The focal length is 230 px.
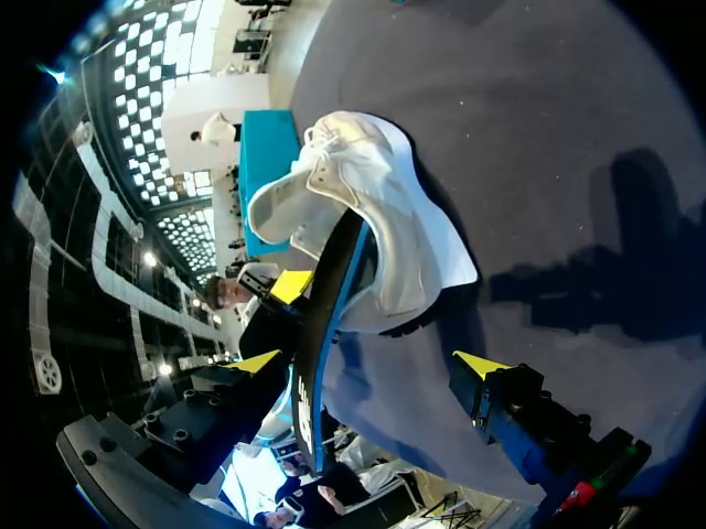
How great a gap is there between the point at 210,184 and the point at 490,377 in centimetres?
719.1

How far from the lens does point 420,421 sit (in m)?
0.29

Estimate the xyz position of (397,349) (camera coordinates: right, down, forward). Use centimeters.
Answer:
(4.1, 11.1, 31.2)

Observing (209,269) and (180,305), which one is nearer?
(180,305)

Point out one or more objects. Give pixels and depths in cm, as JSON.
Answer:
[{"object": "shoe", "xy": [370, 203], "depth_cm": 16.4}]

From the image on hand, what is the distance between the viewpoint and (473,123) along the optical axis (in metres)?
0.15

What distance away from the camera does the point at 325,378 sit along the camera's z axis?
2.297 feet

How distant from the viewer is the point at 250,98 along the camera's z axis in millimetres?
3628

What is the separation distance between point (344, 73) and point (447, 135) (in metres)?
0.26

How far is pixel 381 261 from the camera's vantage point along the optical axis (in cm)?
15.8

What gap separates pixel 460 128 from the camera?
163mm

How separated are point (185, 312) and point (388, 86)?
24.750 feet

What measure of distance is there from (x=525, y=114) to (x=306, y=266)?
57.8 centimetres

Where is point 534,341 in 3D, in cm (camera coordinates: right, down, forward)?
(13.2, 5.6, 14.4)

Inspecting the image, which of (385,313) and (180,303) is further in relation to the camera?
(180,303)

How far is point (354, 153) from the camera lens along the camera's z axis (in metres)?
0.20

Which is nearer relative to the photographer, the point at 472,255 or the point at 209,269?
the point at 472,255

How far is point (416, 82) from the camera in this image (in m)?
0.18
